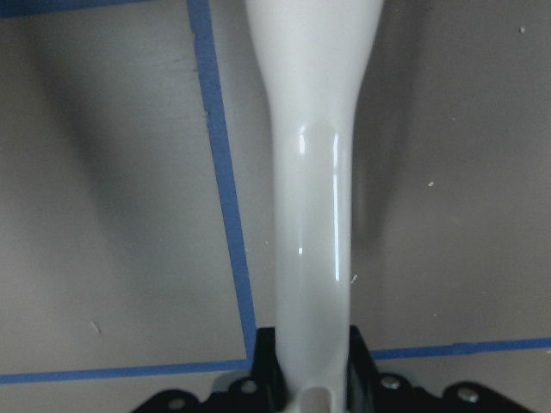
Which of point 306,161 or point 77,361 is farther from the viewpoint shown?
point 77,361

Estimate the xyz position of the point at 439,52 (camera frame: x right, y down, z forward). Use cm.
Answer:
(7.8, -7.4, 19.0)

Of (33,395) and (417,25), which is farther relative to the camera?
(33,395)

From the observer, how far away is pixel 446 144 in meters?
0.21

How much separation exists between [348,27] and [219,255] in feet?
0.54

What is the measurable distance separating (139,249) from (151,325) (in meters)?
0.06

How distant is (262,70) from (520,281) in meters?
0.23

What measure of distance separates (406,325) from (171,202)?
6.79 inches

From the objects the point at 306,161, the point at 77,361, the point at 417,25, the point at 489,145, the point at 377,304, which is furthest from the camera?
the point at 77,361

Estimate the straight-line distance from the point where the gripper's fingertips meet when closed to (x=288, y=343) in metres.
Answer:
0.04

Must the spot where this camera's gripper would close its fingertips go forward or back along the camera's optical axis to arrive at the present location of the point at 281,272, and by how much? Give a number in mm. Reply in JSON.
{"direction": "back", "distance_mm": 37}

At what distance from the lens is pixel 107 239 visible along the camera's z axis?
0.24 metres

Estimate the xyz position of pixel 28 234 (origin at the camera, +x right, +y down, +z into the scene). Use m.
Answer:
(-0.147, 0.016, 0.236)

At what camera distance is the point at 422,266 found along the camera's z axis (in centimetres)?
24.5

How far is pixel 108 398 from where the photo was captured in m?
0.30

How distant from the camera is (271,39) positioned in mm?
109

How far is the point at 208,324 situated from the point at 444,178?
17.4 cm

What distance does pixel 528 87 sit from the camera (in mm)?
197

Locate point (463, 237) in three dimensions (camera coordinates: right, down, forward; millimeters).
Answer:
(111, 17, 236)

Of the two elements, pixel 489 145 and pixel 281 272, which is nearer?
pixel 281 272

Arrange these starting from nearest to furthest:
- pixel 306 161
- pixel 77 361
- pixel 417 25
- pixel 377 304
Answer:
1. pixel 306 161
2. pixel 417 25
3. pixel 377 304
4. pixel 77 361

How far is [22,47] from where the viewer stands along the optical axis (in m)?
0.19

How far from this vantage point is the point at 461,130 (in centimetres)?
20.7

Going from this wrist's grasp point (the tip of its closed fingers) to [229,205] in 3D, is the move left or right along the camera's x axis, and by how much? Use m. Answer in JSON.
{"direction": "left", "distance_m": 0.039}

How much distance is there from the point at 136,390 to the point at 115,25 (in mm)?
249

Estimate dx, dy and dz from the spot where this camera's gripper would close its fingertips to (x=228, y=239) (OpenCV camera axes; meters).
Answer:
(-0.041, -0.039, 0.077)

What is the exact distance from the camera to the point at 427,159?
21.4 cm
